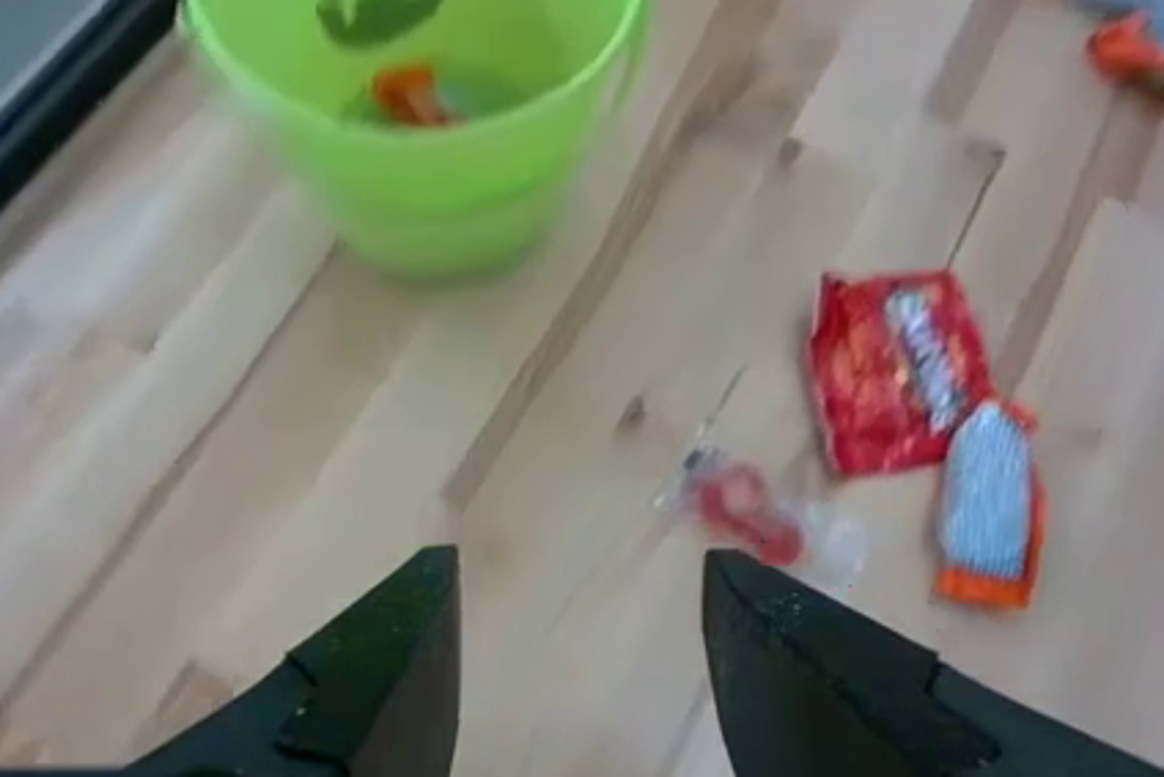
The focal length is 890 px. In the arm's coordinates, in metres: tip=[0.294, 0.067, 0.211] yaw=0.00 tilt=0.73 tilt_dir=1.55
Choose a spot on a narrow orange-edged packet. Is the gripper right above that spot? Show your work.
Narrow orange-edged packet: pixel (995, 495)
Spot straight below the gripper: (524, 718)
Gap right in the picture: about 0.170 m
Gap up in the picture: about 0.075 m
Picture right, in the arm's axes = (cos(yaw), sin(yaw)) = (cos(0.00), sin(0.00)) = (1.000, 0.000)
Picture up, in the arm's axes = (-sin(yaw), cos(yaw)) = (0.000, 1.000)
Move = gap right * picture right + gap up * picture up = 0.170 * (1.000, 0.000) + 0.075 * (0.000, 1.000) = (0.170, 0.075) m
Target = tip + move = (0.294, 0.067) + (0.170, 0.075) = (0.464, 0.142) m
Length of the move = sqrt(0.170^2 + 0.075^2) = 0.186 m
Lined up (within 0.02 m)? 0.186 >= 0.02, so no
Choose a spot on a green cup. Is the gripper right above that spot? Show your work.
Green cup: pixel (322, 6)
Spot straight below the gripper: (524, 718)
Gap right in the picture: about -0.081 m
Gap up in the picture: about 0.266 m
Picture right, in the arm's axes = (cos(yaw), sin(yaw)) = (cos(0.00), sin(0.00)) = (1.000, 0.000)
Picture up, in the arm's axes = (-sin(yaw), cos(yaw)) = (0.000, 1.000)
Move = gap right * picture right + gap up * picture up = -0.081 * (1.000, 0.000) + 0.266 * (0.000, 1.000) = (-0.081, 0.266) m
Target = tip + move = (0.294, 0.067) + (-0.081, 0.266) = (0.213, 0.333) m
Length of the move = sqrt((-0.081)^2 + 0.266^2) = 0.278 m
Lined up (within 0.02 m)? 0.278 >= 0.02, so no
